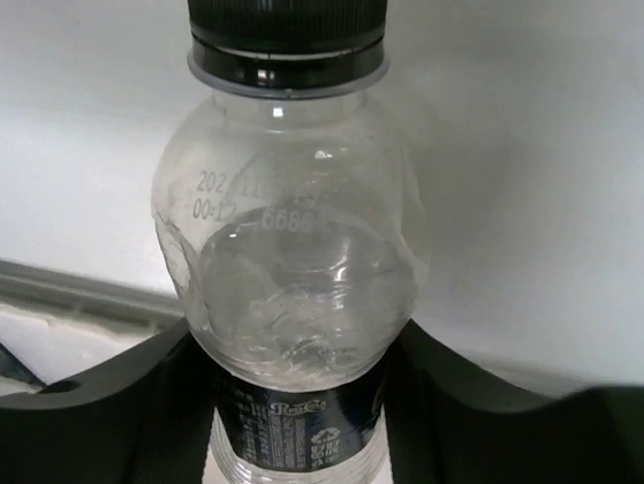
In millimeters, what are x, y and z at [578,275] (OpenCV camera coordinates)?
(77, 10, 133)

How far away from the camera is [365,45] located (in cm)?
7.8

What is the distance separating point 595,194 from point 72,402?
0.122 m

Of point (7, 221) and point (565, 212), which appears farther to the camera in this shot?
point (7, 221)

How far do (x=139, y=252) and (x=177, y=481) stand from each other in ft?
0.365

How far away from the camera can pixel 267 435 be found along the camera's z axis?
0.339ft

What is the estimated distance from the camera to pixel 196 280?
8.9 cm

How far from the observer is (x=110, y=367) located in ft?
0.294

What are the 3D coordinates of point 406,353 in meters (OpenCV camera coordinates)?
(0.019, 0.025, 0.099)

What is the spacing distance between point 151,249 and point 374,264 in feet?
0.408

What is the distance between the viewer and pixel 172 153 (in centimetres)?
14.2

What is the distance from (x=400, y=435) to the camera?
10.4 cm

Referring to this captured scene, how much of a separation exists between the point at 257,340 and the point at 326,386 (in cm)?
1.9

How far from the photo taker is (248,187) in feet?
0.277

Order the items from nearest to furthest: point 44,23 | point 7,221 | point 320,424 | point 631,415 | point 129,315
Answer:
point 631,415
point 320,424
point 44,23
point 7,221
point 129,315

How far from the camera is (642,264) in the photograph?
12.4 centimetres

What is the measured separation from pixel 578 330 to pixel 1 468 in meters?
0.157

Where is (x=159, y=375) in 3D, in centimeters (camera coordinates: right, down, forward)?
(-3.2, 2.6, 8.7)

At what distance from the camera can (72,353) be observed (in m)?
0.267

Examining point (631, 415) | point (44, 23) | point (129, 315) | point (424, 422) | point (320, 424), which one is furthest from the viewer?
point (129, 315)

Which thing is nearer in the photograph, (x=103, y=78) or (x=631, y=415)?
(x=631, y=415)

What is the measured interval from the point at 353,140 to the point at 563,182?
0.200 ft

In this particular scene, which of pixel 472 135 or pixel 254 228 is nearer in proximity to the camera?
pixel 254 228
